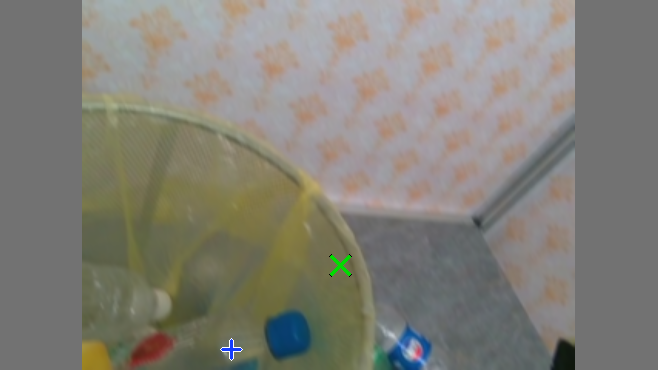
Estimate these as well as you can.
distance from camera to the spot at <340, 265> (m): 0.303
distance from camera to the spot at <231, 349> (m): 0.313
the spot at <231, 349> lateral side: left
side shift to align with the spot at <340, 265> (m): right by 0.008
